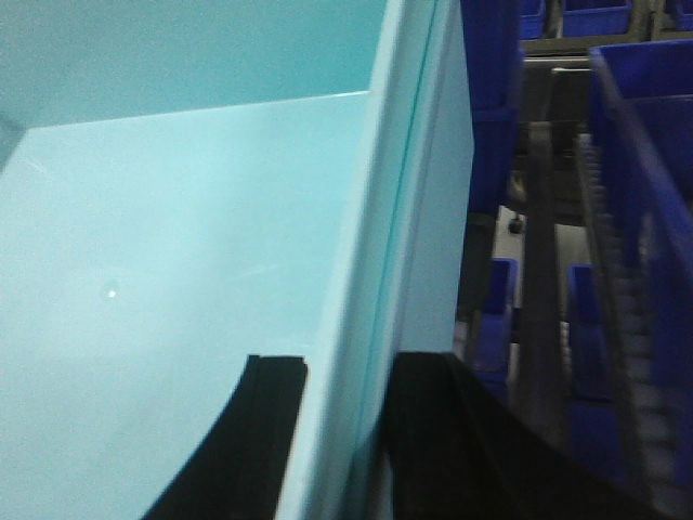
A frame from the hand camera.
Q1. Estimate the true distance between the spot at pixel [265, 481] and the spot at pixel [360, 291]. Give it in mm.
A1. 47

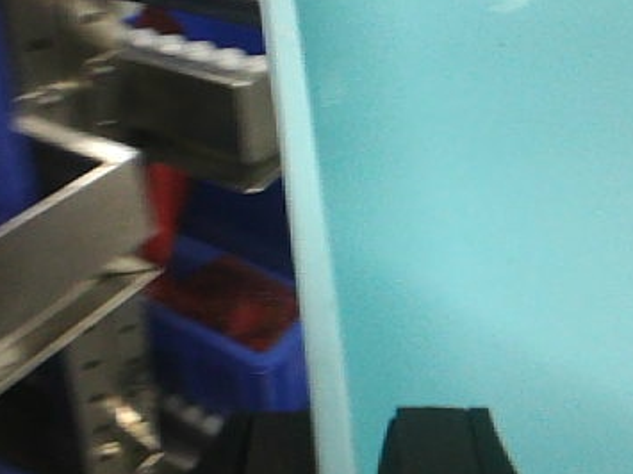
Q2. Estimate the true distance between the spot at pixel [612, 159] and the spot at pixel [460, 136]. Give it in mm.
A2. 38

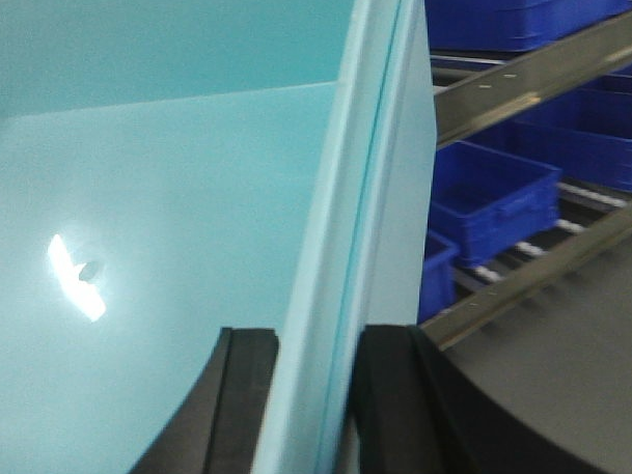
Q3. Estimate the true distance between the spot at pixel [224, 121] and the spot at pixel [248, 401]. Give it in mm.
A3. 192

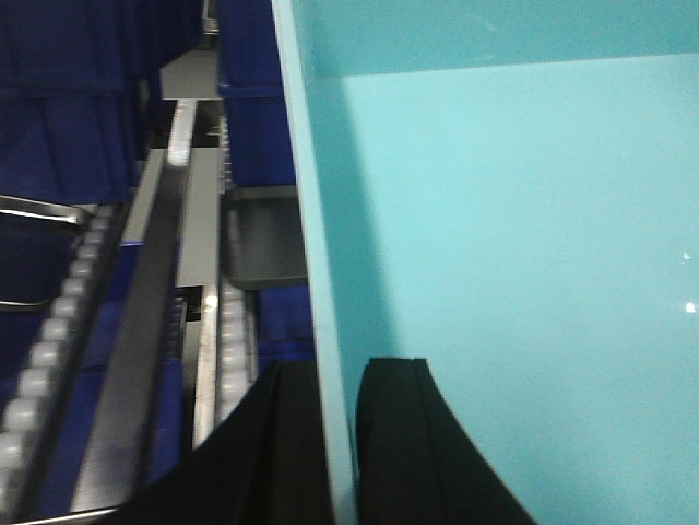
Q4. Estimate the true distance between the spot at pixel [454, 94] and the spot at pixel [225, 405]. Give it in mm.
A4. 358

